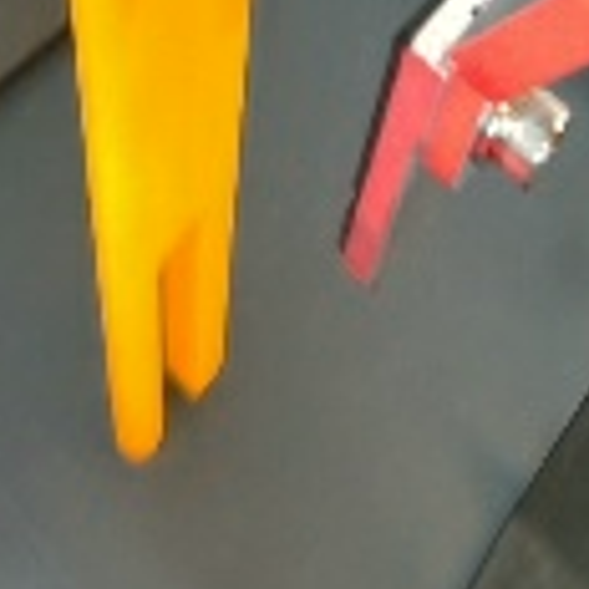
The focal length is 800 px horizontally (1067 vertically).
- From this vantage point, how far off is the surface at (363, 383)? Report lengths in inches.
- approximately 10.5 inches
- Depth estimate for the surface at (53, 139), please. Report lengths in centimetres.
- approximately 28.8 centimetres
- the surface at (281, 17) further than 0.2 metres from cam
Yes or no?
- yes
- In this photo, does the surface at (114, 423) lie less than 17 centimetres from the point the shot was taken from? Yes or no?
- no
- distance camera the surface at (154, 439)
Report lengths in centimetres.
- approximately 24.0 centimetres
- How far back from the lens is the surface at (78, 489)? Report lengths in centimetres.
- approximately 23.9 centimetres
